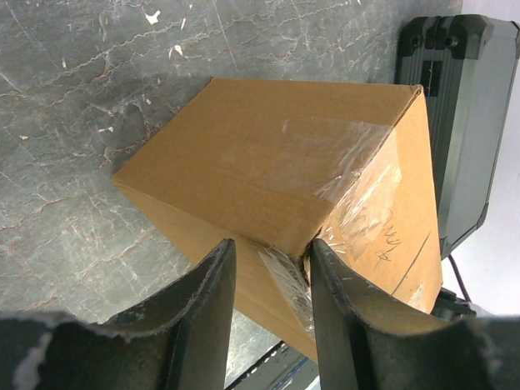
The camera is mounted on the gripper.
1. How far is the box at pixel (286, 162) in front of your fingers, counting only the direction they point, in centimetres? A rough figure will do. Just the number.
4
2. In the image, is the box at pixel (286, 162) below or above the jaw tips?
above
